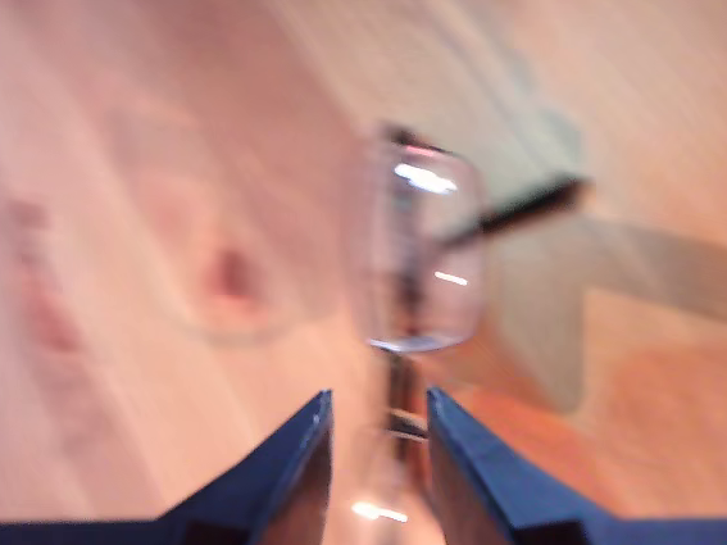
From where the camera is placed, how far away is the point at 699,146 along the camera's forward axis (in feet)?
0.433

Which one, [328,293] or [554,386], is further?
[328,293]

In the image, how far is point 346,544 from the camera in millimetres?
178

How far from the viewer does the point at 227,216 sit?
198 mm

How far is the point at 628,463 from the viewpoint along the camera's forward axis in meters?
0.140

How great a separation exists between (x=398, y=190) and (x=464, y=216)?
0.022 m

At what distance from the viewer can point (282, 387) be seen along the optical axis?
0.619 ft

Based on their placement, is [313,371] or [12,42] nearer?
[313,371]

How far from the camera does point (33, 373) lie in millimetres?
253

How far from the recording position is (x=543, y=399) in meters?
0.149

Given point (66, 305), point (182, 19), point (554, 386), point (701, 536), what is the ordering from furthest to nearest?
point (66, 305) → point (182, 19) → point (554, 386) → point (701, 536)

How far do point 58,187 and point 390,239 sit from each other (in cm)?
15.5

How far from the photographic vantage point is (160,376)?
0.215 m

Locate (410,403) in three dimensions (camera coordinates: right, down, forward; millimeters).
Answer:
(14, 38, 167)

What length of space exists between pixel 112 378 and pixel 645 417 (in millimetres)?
189

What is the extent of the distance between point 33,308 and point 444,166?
19.4 cm

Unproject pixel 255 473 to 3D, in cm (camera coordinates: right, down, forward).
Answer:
(-1.7, 3.2, 9.3)
